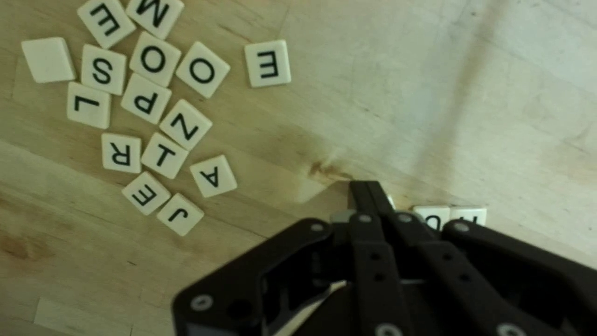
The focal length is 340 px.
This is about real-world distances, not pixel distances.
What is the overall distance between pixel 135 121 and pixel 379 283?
0.140 meters

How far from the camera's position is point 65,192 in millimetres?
184

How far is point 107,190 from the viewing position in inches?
7.19

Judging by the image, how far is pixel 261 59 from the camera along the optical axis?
6.02 inches

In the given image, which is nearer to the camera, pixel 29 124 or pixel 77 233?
pixel 29 124

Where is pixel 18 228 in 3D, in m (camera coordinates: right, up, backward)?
(-0.159, -0.033, -0.193)

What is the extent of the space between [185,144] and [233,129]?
0.025m

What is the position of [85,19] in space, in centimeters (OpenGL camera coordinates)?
(-9.4, 6.5, -14.9)

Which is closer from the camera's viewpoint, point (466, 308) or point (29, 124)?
point (466, 308)

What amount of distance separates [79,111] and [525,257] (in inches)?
7.55

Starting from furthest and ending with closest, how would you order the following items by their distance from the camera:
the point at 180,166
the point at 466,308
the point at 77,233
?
1. the point at 77,233
2. the point at 180,166
3. the point at 466,308

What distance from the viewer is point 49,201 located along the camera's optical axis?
0.186 metres

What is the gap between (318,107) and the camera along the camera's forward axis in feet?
0.537

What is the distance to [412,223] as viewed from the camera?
125 millimetres

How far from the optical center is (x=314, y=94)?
162 mm

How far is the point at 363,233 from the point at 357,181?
0.052 metres

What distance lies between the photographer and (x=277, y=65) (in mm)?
154

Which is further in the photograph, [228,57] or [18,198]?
[18,198]

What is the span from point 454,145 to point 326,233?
3.57 inches

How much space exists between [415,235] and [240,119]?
0.319 feet

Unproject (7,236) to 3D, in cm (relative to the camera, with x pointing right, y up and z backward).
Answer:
(-16.7, -3.8, -19.5)

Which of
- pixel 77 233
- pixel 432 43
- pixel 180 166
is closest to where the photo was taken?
pixel 432 43

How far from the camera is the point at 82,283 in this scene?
0.206 meters
